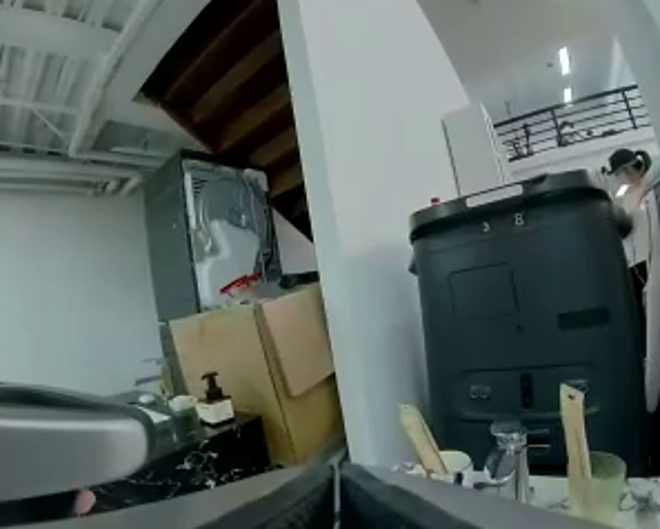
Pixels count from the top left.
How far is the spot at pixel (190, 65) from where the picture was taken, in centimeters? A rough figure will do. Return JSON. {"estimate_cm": 185}
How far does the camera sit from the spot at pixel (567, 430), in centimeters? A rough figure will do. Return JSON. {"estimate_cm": 32}
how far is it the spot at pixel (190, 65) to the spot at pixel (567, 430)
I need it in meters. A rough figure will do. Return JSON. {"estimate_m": 2.38}
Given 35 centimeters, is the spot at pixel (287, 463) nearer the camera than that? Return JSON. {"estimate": false}
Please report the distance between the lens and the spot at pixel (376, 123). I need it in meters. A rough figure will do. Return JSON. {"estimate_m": 1.24}
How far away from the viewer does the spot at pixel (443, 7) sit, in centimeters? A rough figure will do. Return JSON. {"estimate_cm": 431}
